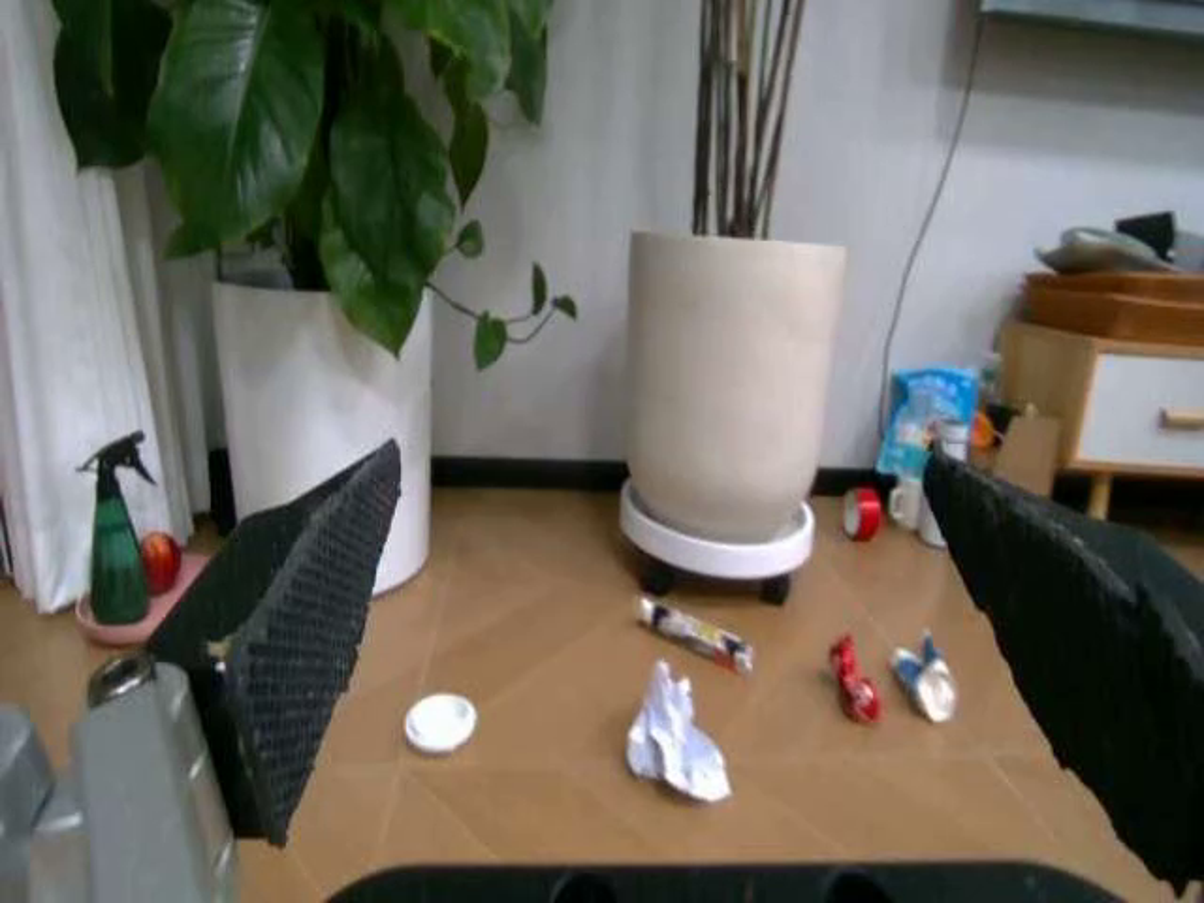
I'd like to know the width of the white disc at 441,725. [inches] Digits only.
3.9
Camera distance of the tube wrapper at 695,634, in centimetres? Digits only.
101.5
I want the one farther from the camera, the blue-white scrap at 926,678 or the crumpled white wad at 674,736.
blue-white scrap
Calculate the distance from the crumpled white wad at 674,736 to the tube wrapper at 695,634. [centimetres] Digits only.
24.4
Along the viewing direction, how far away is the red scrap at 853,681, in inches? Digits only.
36.0
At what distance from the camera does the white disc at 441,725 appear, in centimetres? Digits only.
82.3
